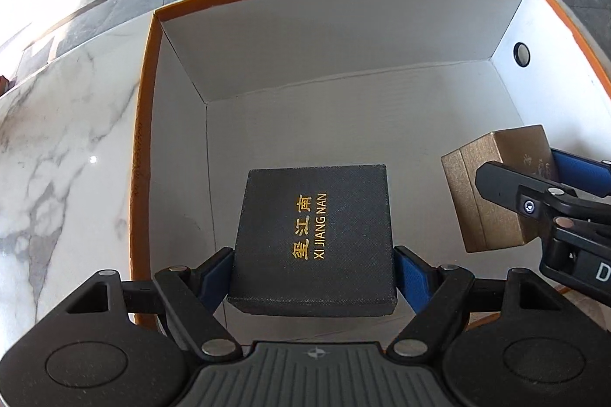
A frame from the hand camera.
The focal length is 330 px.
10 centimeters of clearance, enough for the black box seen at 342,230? yes
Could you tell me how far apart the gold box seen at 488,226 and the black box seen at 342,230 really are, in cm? 7.9
